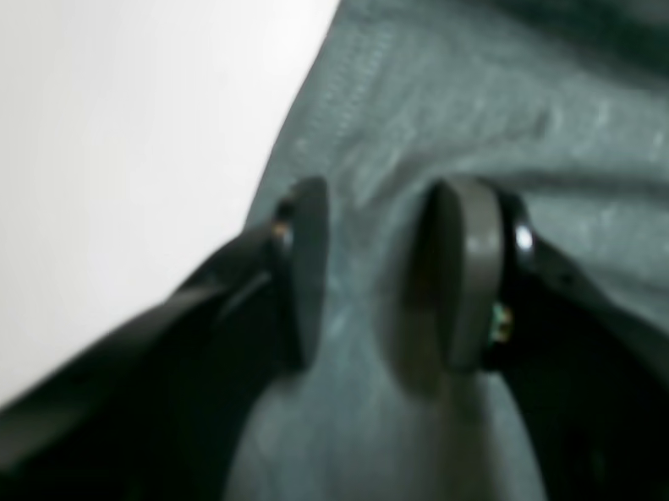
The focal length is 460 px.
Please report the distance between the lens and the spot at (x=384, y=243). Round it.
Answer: It's 5 in away.
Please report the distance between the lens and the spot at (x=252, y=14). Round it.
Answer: It's 5 in away.
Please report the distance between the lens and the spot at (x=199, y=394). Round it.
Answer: It's 3 in away.
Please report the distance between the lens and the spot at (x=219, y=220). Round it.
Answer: It's 5 in away.
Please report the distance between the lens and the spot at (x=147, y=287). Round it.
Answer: It's 5 in away.
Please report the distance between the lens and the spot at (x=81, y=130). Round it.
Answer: It's 5 in away.
